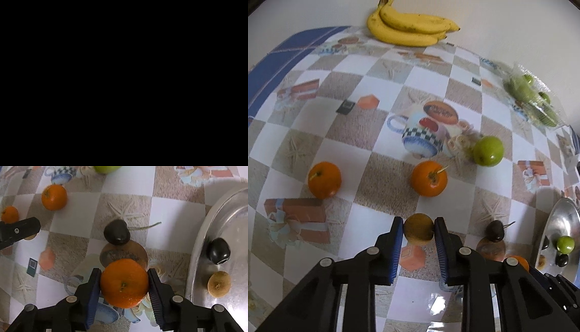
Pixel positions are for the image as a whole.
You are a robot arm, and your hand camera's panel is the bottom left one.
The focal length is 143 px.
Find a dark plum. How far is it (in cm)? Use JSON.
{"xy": [117, 232], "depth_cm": 14.3}
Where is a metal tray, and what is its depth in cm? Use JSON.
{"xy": [239, 206], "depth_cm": 12.5}
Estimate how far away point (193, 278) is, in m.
0.105
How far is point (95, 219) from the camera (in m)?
0.173
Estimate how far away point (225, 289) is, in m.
0.104
